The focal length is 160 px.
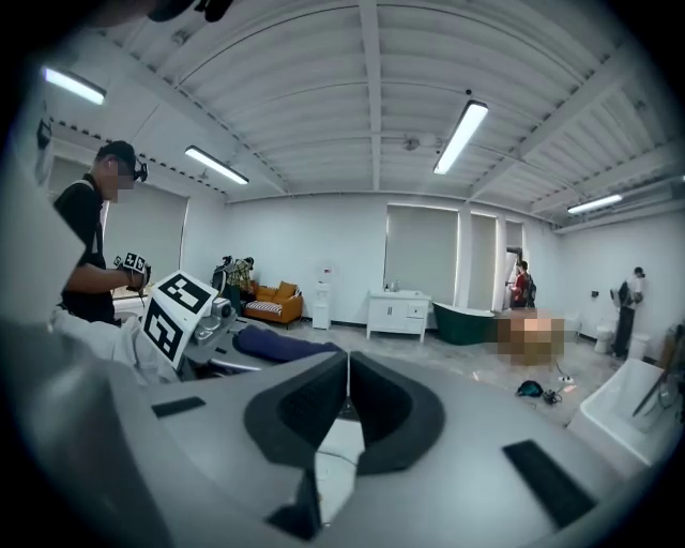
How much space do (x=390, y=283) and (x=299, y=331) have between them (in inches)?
72.77

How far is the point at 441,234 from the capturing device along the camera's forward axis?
112.36 inches

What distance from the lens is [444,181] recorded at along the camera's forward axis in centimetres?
238.7

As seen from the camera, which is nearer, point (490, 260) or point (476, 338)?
point (476, 338)

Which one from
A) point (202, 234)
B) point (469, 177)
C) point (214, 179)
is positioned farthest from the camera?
point (202, 234)

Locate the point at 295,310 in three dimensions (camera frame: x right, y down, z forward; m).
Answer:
(-1.012, 0.698, 2.944)

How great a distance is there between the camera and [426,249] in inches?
113.93

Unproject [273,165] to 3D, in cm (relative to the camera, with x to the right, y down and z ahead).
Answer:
(-128.0, -184.3, 228.0)

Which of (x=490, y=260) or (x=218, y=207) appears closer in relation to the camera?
(x=490, y=260)

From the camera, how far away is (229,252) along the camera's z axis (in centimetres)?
335.2

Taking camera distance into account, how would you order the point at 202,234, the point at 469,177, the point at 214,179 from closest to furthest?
the point at 469,177 < the point at 214,179 < the point at 202,234

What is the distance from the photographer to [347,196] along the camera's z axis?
117.75 inches

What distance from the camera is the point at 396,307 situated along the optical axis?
8.248 ft

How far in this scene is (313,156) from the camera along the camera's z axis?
2.095 meters

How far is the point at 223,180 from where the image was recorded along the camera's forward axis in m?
2.596

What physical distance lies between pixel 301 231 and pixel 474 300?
12.386ft

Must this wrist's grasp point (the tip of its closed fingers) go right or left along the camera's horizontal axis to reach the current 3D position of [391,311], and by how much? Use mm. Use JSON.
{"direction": "right", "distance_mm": 684}

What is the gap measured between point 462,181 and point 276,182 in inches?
132.99

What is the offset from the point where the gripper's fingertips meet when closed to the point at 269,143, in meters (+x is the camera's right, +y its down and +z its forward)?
(-1.099, -1.857, 1.633)

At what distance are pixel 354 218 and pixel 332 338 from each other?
85.90 inches

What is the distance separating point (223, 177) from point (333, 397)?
4.016m

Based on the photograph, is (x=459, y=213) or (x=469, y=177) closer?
(x=469, y=177)

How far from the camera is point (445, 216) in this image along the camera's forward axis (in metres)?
2.831

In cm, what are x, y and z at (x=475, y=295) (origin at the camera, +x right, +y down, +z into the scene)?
(255.6, 43.8, 276.5)

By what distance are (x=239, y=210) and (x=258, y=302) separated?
233.6 cm

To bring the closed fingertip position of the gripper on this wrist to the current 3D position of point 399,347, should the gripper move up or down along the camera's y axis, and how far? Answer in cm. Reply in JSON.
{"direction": "down", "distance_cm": 106.5}

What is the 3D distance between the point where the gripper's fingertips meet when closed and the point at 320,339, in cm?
252.7
